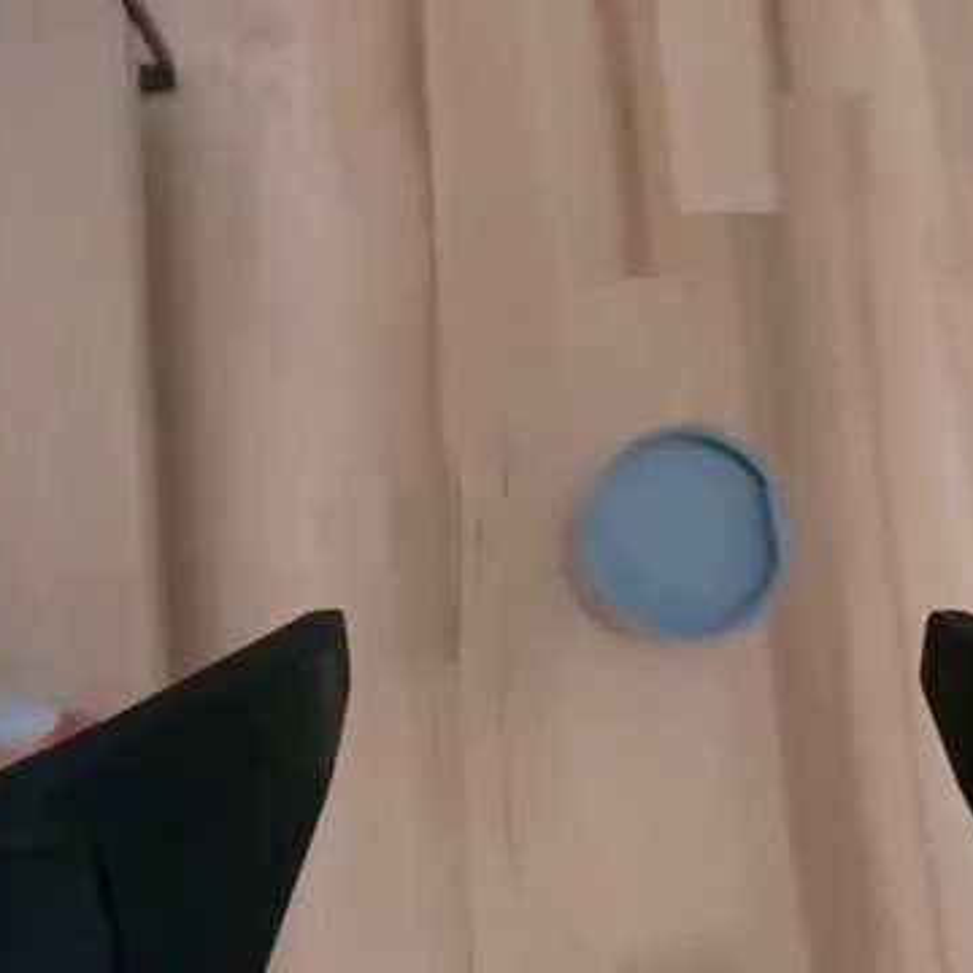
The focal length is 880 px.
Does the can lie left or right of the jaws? right
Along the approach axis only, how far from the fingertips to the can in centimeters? 19.8
